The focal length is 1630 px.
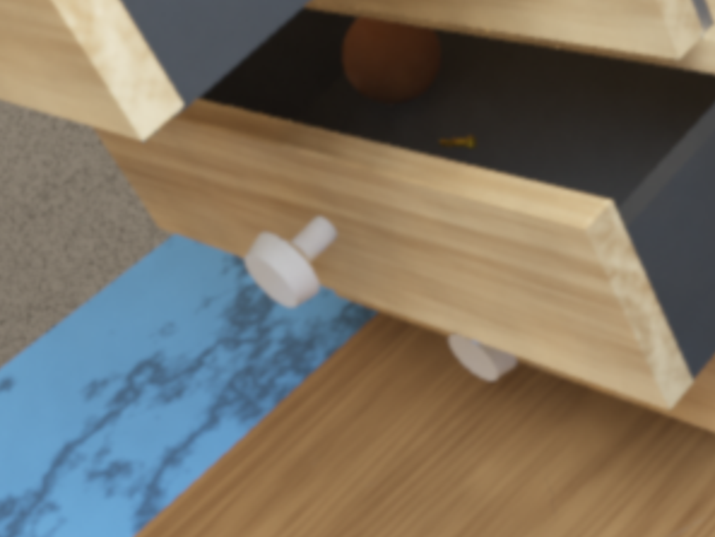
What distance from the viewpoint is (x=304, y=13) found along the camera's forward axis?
0.70 meters

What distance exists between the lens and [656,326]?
467 mm

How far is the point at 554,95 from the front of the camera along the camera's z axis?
24.95 inches

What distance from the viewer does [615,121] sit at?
60.2 centimetres

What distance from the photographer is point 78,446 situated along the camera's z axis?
2.580 feet
